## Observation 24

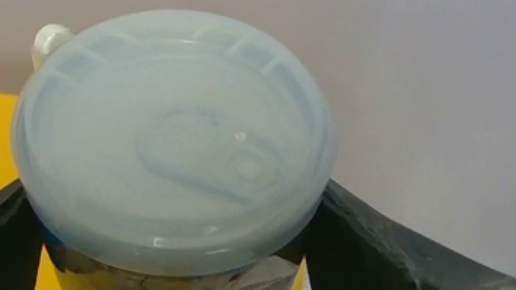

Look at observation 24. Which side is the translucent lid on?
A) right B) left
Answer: B)
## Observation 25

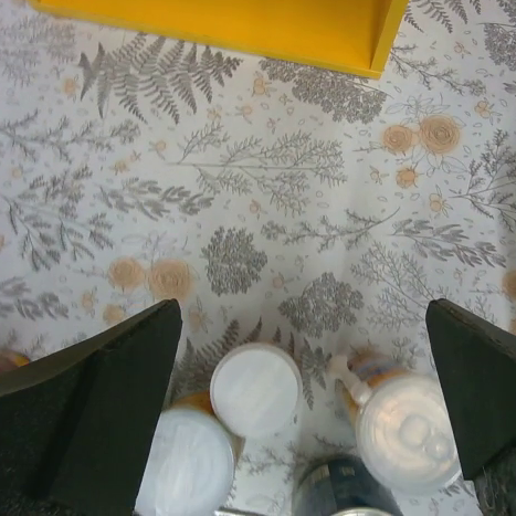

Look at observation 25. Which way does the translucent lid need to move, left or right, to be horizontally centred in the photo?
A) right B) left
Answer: B)
